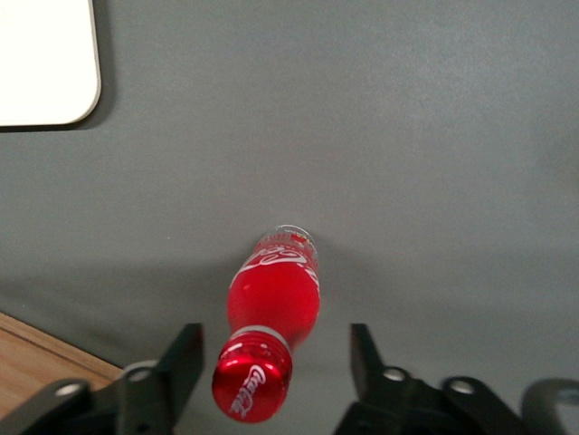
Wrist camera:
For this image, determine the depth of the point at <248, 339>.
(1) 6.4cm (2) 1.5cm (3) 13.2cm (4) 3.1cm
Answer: (3)
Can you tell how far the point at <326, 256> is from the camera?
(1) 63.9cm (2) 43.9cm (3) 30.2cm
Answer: (3)
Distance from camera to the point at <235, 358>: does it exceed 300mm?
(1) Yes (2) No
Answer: (2)
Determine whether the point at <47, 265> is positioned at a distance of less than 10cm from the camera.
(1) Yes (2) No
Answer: (2)
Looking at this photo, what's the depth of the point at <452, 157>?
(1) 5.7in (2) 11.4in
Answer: (2)
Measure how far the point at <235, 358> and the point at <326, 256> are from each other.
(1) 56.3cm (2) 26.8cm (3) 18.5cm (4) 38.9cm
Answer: (3)
